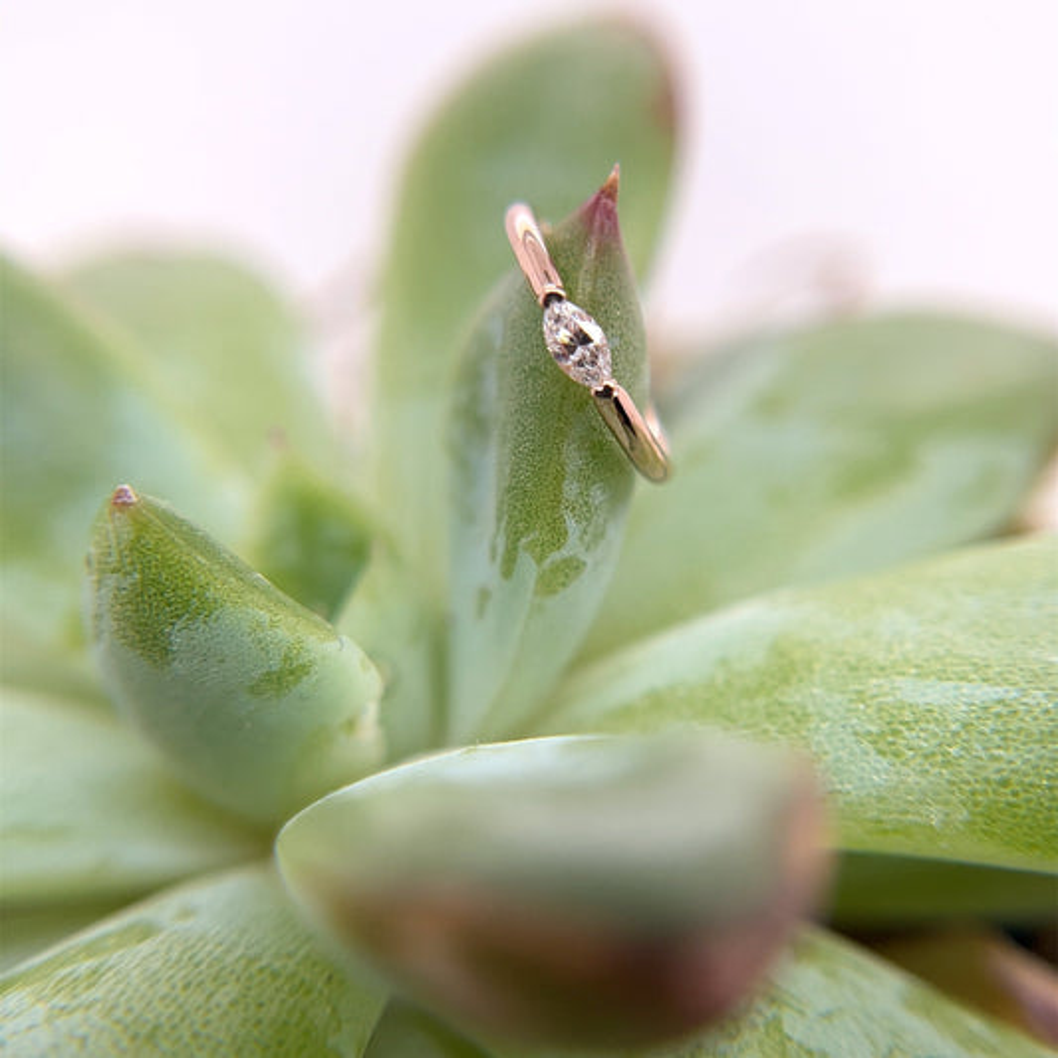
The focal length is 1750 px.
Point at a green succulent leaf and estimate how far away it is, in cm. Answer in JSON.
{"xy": [463, 231], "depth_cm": 15.0}
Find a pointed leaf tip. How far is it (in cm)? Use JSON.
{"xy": [223, 665], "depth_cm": 10.6}
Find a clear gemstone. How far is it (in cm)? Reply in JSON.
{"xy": [576, 342], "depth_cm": 10.1}
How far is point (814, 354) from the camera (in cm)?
15.6
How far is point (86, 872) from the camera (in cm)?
11.8
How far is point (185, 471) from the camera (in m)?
0.138
